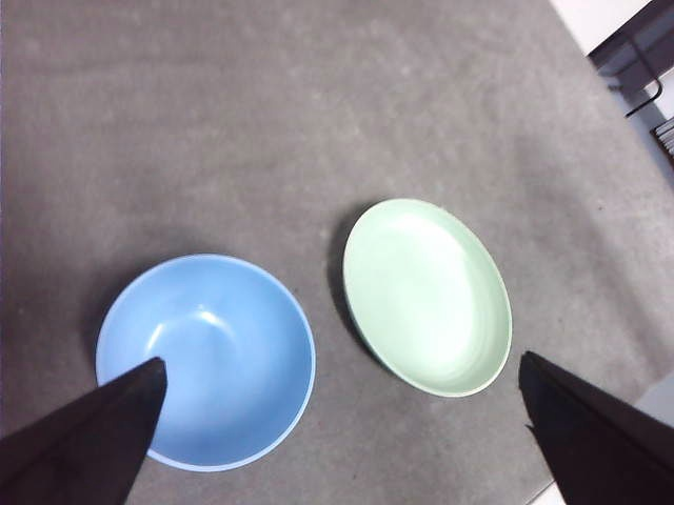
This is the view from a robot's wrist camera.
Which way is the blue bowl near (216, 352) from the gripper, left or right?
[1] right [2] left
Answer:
[2]
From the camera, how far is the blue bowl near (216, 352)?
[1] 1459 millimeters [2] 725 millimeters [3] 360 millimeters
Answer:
[3]
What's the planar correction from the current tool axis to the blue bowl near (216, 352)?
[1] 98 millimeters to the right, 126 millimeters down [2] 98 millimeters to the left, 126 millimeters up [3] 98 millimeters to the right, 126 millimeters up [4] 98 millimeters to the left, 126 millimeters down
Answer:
[4]
